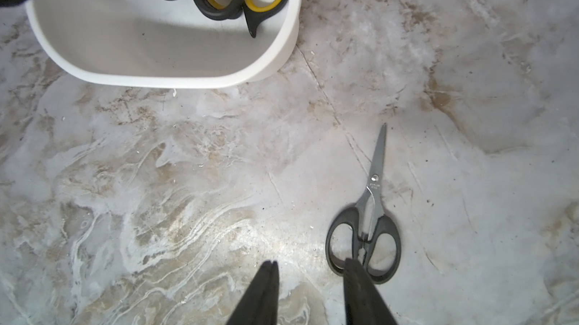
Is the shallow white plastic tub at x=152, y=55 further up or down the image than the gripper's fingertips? Up
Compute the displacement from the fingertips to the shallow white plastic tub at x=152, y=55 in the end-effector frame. 0.139 m left, 0.051 m up, 0.151 m forward
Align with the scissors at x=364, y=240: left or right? Right
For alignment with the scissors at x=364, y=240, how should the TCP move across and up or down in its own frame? 0.040 m right, 0.070 m down
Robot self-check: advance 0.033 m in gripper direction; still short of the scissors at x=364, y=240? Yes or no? Yes
